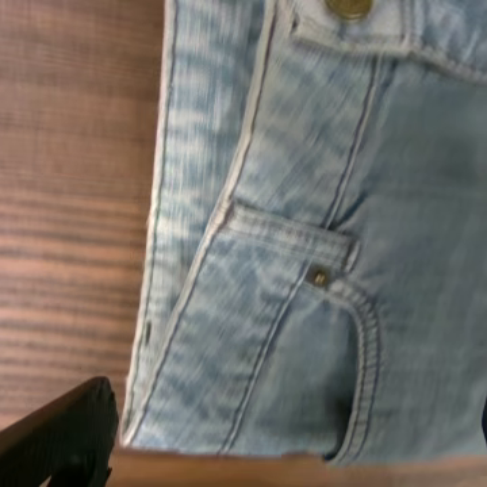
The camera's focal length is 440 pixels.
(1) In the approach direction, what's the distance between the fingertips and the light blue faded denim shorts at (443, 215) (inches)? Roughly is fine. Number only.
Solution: 3
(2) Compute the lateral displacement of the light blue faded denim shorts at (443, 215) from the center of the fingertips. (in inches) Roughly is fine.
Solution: right: 2
